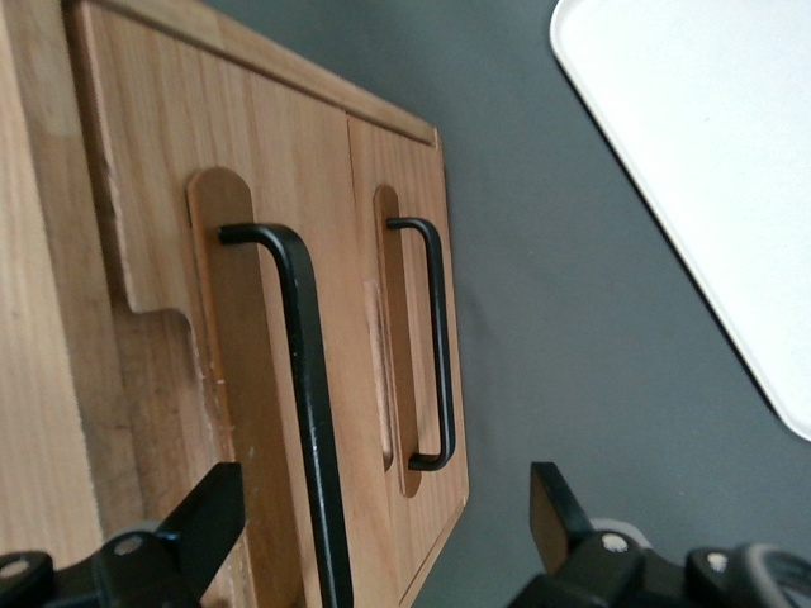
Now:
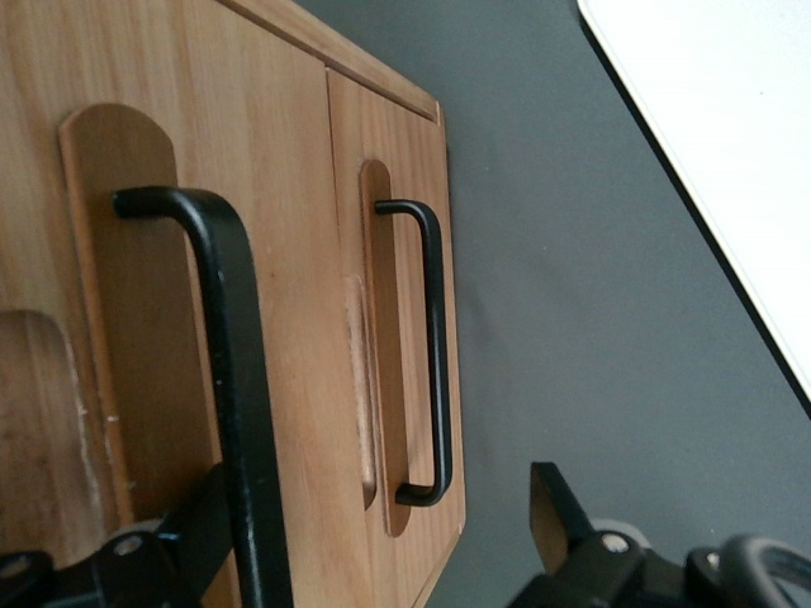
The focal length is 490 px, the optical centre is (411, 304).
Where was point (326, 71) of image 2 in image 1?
[347, 118]
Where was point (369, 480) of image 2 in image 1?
[386, 450]
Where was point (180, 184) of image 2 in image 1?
[254, 217]
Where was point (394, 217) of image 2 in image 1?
[402, 231]
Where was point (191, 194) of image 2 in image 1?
[271, 227]
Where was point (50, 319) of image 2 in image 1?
[182, 315]
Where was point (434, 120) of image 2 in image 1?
[432, 145]
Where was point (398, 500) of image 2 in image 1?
[411, 467]
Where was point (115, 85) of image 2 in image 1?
[214, 153]
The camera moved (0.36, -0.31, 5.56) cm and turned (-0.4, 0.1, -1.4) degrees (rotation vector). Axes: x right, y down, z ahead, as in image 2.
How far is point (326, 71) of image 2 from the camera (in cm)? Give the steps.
In image 1: (347, 118)
Lens distortion: small
Corrected for the turn = (347, 118) rotated by (0.4, -0.1, 1.4) degrees = (351, 113)
Parallax in y = 113 - 71 = 42 px
Pixels from centre = 113 - 304 = -191 px
Depth = (focal length · move down - pixels from centre · move ahead) / parallax = (490 · (-0.31) - (-191) · 5.56) / 42 = (-151.9 - (-1061.96)) / 42 = 910.06 / 42 = 21.7 cm
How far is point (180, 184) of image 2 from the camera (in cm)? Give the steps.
In image 1: (254, 217)
Lens distortion: small
Corrected for the turn = (254, 217) rotated by (0.4, -0.1, 1.4) degrees = (255, 210)
Parallax in x = 255 - 180 = 75 px
Pixels from centre = 255 - 411 = -156 px
Depth = (focal length · move right - pixels from centre · move ahead) / parallax = (490 · 0.36 - (-156) · 5.56) / 75 = (176.4 - (-867.36)) / 75 = 1043.76 / 75 = 13.9 cm
